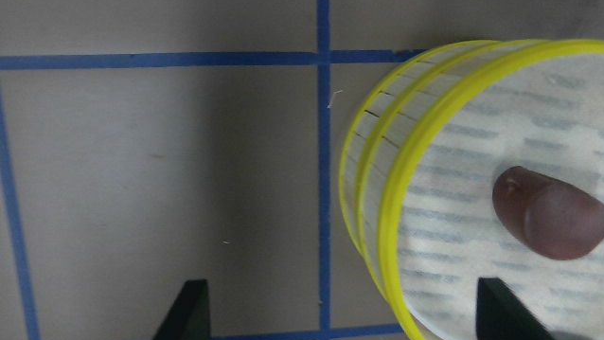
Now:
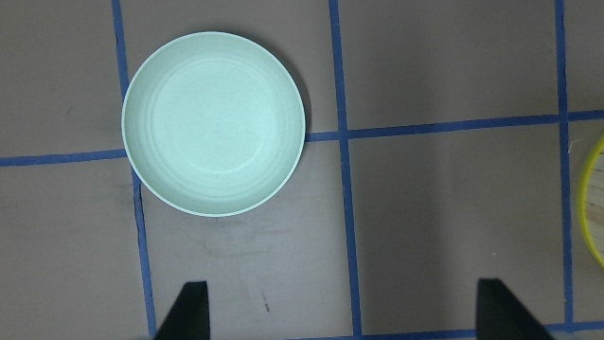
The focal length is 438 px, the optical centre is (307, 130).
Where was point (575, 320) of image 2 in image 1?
[332, 326]
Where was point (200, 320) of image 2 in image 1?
on the gripper
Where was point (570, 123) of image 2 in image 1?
[332, 66]
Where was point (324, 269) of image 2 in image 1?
out of view
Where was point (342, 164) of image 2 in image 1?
out of view
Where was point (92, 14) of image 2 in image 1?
out of view
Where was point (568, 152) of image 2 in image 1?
[329, 106]
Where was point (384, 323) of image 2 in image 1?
[74, 336]
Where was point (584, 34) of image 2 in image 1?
out of view
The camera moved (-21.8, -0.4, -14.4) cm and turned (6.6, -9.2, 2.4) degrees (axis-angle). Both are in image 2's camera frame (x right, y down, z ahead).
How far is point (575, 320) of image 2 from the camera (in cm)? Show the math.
Same point in image 1: (332, 326)
Lens distortion: small
Corrected for the turn = (332, 326) rotated by (-6.6, 9.2, -2.4) degrees = (418, 393)
Disparity in x = 418 - 575 = -157 px
Pixels from centre = 418 - 307 = 111 px
Depth = (focal length * move right - pixels from centre * move ahead) / disparity = (438 * (-21.8) - 111 * (-14.4)) / (-157) = (-9548.4 - (-1598.4)) / (-157) = -7950 / (-157) = 50.6 cm
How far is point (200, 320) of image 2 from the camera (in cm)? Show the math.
Same point in image 1: it moves with the camera, so can't triangulate
Estimated depth ≈ 13.6 cm
